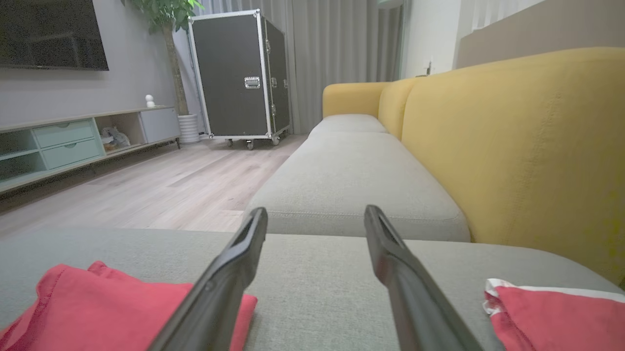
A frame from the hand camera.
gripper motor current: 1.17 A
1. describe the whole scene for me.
this is a living room seen from just above a sofa with grey seats and a yellow back, with red fabric lying on the seat at both lower corners. a big black case with metal edges and wheels stands in front of grey curtains, next to a potted plant. on the left there's a low cabinet with a dark screen on the wall above it.
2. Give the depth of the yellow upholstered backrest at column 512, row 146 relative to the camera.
About 0.46 m
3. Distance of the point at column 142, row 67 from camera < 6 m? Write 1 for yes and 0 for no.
1
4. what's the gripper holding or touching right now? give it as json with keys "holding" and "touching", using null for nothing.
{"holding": null, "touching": null}
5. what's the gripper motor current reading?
the gripper motor current is 1.17 A.
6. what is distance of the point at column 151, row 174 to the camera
About 2.00 m
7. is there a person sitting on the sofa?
no, nobody is sitting on the sofa.
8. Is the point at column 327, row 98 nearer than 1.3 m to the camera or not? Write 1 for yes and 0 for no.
0
